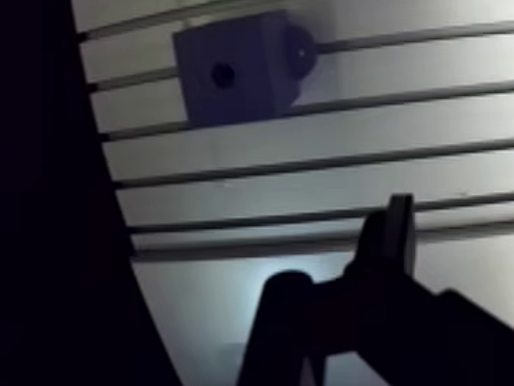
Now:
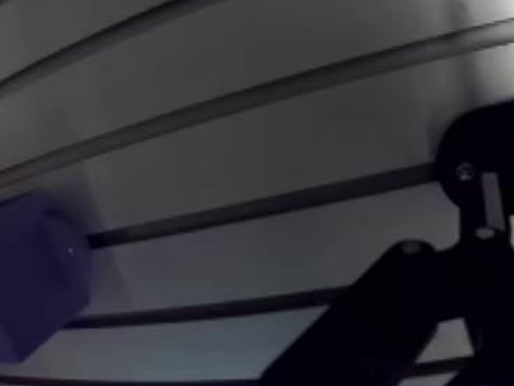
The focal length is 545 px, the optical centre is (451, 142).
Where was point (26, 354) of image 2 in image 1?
[278, 114]
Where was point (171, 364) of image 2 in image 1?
[355, 142]
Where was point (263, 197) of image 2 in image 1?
[463, 26]
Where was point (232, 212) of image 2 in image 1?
[436, 35]
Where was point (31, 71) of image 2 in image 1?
out of view
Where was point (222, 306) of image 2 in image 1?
[409, 97]
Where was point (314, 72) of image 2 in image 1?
out of view
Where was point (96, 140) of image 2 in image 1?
out of view
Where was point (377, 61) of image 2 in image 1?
out of view
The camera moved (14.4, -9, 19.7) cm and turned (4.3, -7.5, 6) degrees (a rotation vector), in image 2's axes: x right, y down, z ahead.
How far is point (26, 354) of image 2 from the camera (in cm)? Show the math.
Match in image 1: (278, 114)
Lens distortion: too large to triangulate
Depth by eye ≈ 20.1 cm
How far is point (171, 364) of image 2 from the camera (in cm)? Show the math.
Match in image 1: (355, 142)
Lens distortion: too large to triangulate
Depth by eye ≈ 26.8 cm
